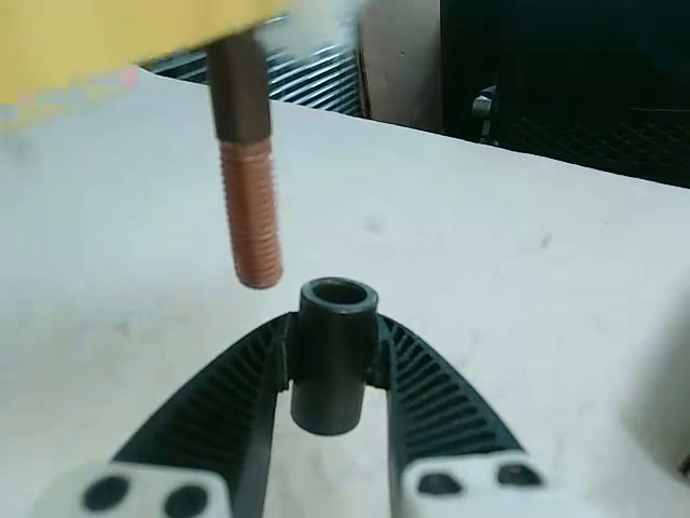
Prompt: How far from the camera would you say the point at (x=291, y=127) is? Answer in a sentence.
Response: It's about 51.7 centimetres away.

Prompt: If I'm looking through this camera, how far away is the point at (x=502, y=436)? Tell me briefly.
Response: 8.8 centimetres.

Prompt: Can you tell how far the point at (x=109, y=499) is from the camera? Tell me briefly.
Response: 7.0 centimetres from the camera.

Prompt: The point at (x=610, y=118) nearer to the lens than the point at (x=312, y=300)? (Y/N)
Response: N

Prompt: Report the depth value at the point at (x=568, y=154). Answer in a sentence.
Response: Its depth is about 69.6 centimetres.

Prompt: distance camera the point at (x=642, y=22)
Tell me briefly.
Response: Looks like 57.5 centimetres.

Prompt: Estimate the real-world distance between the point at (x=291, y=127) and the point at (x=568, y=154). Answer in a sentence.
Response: I'd say 41.3 centimetres.

